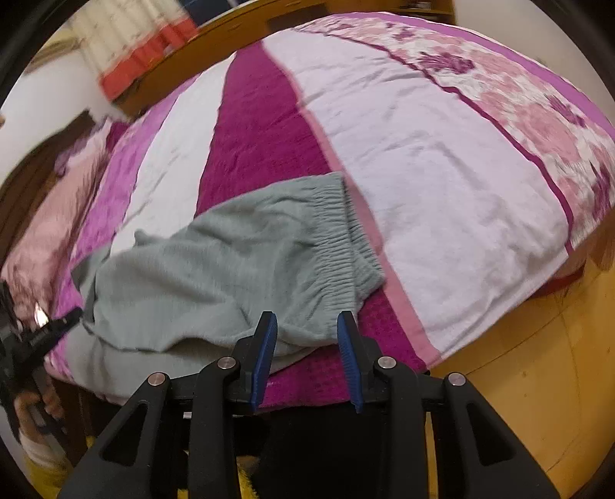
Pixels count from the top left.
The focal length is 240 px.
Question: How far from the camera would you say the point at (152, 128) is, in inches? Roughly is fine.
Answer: 27in.

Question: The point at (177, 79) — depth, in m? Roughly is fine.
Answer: 1.51m.

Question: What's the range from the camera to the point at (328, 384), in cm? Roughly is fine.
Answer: 14cm.

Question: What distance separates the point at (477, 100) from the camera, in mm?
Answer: 193mm.

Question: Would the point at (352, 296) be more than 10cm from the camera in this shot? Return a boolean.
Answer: True

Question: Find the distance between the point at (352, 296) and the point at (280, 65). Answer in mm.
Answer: 610mm.

